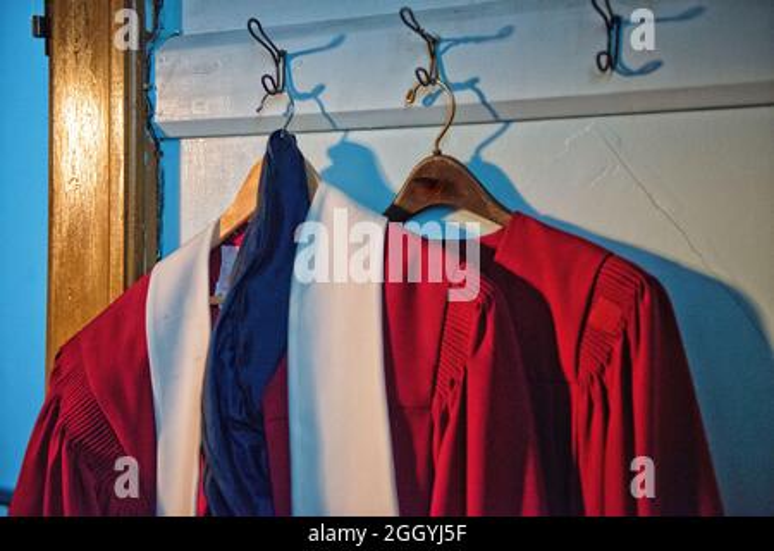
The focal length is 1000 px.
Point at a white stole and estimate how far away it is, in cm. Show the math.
Location: (339, 372)
Edges: (336, 190), (343, 513)
Span in pixels = √((343 - 336)² + (513 - 190)²) = 323 px
Real span ≈ 34.5 cm
Distance from the camera = focal length × real span / span in pixels = 1000 × 34.5 / 323 = 106.8 cm
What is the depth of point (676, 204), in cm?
113.5
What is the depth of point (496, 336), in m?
1.01
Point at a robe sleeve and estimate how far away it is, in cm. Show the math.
Location: (640, 407)
Edges: (616, 259), (654, 513)
Span in pixels = √((654 - 616)² + (513 - 259)²) = 257 px
Real span ≈ 25.6 cm
Distance from the camera = focal length × real span / span in pixels = 1000 × 25.6 / 257 = 99.6 cm
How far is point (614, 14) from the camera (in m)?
1.14
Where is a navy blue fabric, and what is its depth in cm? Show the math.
Location: (251, 341)
Edges: (224, 513), (286, 135)
Span in pixels = √((286 - 224)² + (513 - 135)²) = 383 px
Real span ≈ 41.5 cm
Distance from the camera = focal length × real span / span in pixels = 1000 × 41.5 / 383 = 108.4 cm
